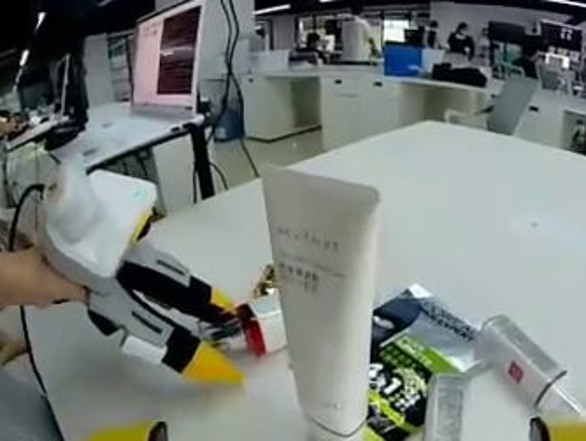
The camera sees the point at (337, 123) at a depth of 299.5 cm.
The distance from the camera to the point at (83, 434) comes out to 23.7 cm.
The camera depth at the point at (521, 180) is 63.1 cm.
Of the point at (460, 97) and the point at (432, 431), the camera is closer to the point at (432, 431).
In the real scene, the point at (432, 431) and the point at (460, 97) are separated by 290.7 cm, point to point.
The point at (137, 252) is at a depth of 29.0 cm.
